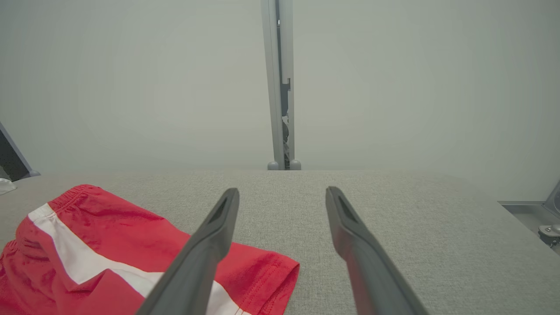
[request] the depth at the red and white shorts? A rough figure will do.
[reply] Approximately 9 inches.
